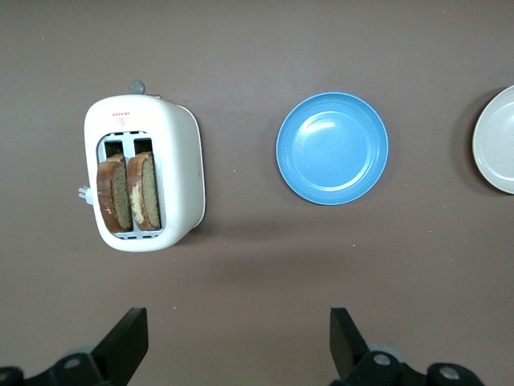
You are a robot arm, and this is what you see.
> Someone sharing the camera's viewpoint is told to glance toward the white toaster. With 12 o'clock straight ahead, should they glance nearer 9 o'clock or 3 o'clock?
9 o'clock
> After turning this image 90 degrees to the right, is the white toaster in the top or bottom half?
top
